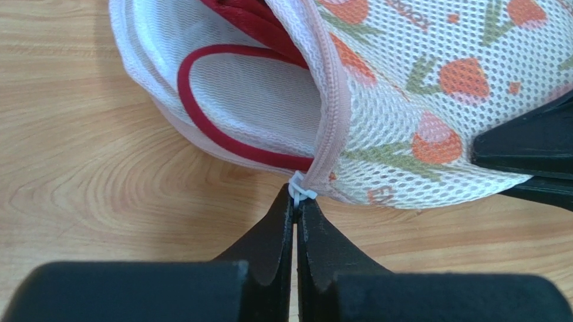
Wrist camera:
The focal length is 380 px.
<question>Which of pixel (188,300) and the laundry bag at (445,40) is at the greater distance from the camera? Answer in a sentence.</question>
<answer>Given pixel (188,300) and the laundry bag at (445,40), the farther one from the lens is the laundry bag at (445,40).</answer>
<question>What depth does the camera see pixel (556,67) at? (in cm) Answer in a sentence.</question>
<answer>Measured from the camera, pixel (556,67) is 15.0 centimetres away.</answer>
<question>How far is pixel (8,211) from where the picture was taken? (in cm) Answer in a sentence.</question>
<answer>Seen from the camera, pixel (8,211) lies at a depth of 14.9 centimetres.</answer>
